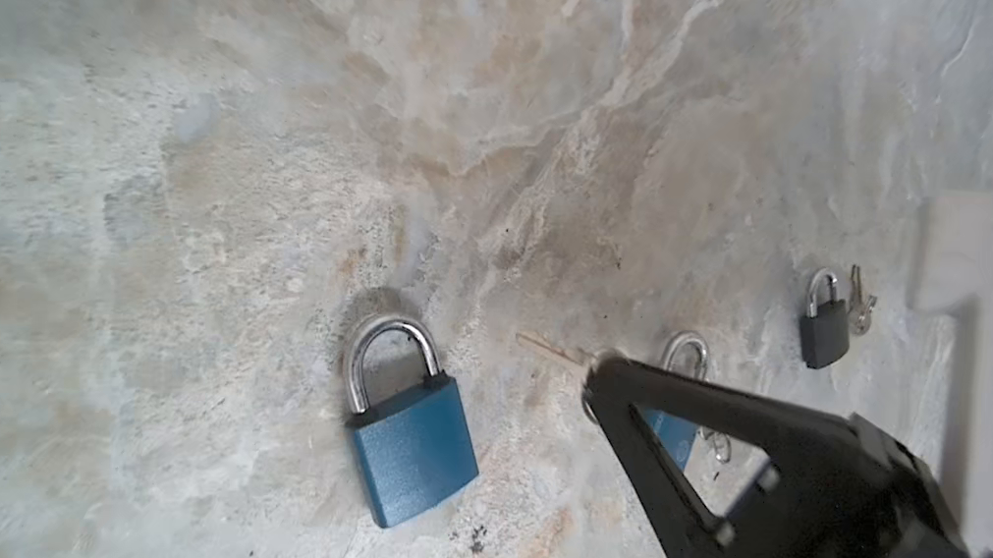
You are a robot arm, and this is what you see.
Query: Wider than 9 centimetres? I mean the large blue padlock at (413,440). Yes or no?
Result: No
Query: Which is the closer of the two, the large blue padlock at (413,440) or the dark padlock at (825,312)?
Result: The large blue padlock
Query: How far does the large blue padlock at (413,440) extend at its longest, in centimeters?
Result: 6.9 centimetres
